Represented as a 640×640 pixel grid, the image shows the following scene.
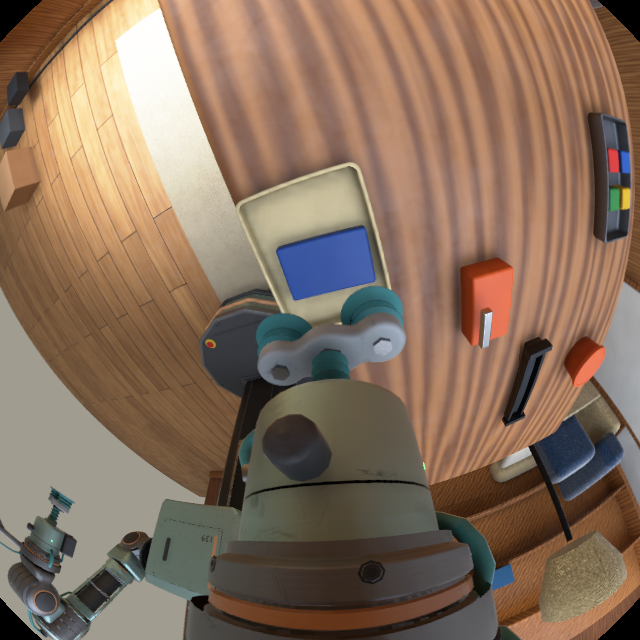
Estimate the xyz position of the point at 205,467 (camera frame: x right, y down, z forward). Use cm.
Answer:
(-128.0, 164.9, 232.6)

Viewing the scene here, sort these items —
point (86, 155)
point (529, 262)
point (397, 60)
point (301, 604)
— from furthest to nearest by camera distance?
point (86, 155) > point (529, 262) > point (397, 60) > point (301, 604)

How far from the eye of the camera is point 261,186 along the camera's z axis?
0.219 metres

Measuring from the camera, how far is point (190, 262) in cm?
109.0

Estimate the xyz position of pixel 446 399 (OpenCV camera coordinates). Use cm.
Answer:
(22.2, 13.9, 39.5)

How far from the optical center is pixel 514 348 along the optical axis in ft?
1.105

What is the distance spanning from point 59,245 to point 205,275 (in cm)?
113.5

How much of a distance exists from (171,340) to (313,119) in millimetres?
1487

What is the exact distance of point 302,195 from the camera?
0.222 meters

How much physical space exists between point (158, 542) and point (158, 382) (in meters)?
1.415

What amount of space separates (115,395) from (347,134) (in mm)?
2519

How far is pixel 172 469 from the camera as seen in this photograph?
248.7cm

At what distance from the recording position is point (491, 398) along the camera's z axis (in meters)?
0.406

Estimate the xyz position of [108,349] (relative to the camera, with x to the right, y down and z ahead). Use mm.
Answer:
(-1532, 214, 1397)

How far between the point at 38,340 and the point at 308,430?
9.979ft

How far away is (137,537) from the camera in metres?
0.393

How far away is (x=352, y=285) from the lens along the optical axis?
10.20 inches

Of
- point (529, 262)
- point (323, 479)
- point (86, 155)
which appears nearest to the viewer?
point (323, 479)

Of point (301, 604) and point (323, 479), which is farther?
point (323, 479)

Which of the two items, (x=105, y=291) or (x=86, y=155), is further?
(x=105, y=291)

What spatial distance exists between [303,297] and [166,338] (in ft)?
4.609

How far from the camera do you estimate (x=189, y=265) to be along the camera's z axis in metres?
1.098

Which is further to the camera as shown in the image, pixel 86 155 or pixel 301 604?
pixel 86 155
